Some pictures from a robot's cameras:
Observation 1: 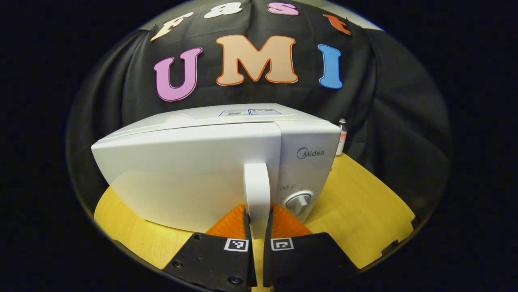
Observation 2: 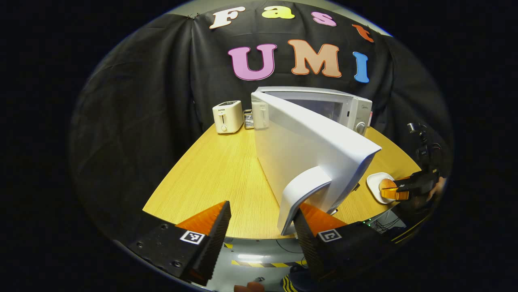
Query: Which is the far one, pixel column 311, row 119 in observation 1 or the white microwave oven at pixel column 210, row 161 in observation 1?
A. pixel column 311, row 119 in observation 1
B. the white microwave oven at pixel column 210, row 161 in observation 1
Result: A.
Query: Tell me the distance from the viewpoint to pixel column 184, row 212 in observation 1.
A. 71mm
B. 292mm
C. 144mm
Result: C.
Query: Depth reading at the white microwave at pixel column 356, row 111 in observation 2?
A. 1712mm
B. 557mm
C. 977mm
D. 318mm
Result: D.
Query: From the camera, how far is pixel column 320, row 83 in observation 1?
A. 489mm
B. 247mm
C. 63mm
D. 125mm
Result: A.
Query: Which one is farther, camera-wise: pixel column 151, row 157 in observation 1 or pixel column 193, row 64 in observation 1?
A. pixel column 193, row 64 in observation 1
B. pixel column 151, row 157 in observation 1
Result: A.
